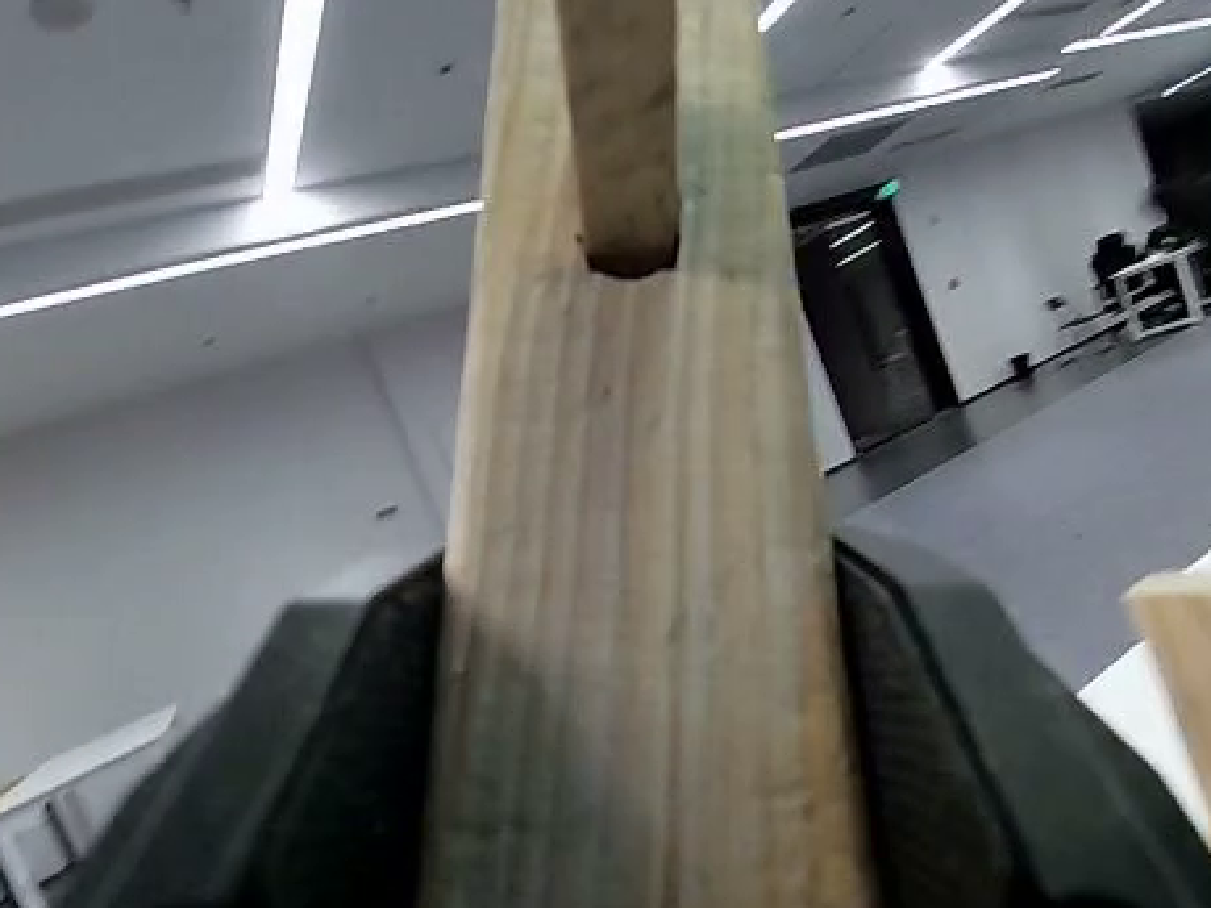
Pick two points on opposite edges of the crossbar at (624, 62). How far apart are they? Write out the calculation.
Actual span ≈ 1.1 cm
Edges: (563, 63), (674, 62)
Span in the image = sqrt((674 - 563)^2 + (63 - 62)^2) = 111 px
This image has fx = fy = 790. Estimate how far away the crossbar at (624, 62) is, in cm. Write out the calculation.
Depth = focal length * actual span / span in the image = 790 * 1.1 / 111 = 7.8 cm
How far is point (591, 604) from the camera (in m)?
0.078
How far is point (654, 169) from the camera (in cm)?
8.7
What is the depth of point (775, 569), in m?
0.078
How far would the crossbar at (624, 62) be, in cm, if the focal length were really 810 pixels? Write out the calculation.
Depth = focal length * actual span / span in the image = 810 * 1.1 / 111 = 8.0 cm
